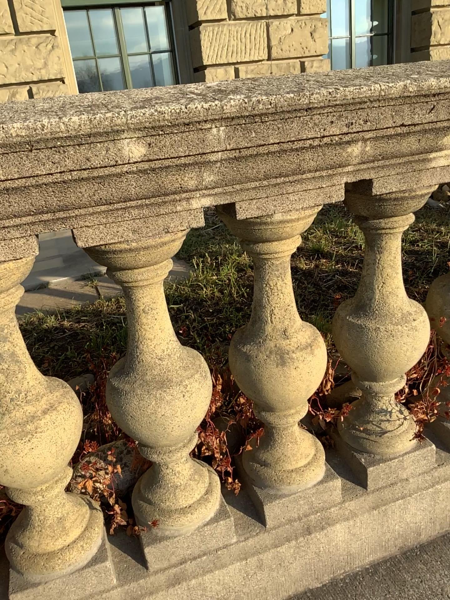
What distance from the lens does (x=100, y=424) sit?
3.74 ft

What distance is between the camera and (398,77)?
2.48ft

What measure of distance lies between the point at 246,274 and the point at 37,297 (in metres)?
0.93

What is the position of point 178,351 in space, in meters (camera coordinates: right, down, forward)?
(-0.09, 0.11, 0.94)

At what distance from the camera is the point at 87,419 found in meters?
1.10

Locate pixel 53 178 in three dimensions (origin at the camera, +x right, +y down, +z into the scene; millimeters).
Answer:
(-219, -149, 642)

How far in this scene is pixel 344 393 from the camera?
1.27 metres

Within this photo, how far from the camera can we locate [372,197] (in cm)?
93

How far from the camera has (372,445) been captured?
1.14 meters

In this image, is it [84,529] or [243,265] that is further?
[243,265]

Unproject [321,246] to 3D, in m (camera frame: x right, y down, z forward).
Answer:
(0.43, -0.21, 2.20)

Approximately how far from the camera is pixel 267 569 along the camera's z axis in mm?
1068

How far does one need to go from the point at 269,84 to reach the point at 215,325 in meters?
1.14

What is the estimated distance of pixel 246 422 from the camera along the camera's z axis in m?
1.22

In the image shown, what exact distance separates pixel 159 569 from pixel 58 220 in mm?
730

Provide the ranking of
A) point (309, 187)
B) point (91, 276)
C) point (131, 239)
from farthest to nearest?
point (91, 276), point (309, 187), point (131, 239)

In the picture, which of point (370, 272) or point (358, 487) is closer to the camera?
point (370, 272)

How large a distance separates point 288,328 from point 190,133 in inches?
17.8

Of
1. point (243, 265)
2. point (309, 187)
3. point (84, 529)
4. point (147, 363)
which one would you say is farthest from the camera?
point (243, 265)

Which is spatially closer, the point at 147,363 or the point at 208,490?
the point at 147,363

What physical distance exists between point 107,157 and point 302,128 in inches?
10.9

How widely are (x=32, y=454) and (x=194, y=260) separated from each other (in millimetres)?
1559

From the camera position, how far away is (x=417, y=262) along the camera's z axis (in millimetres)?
2061
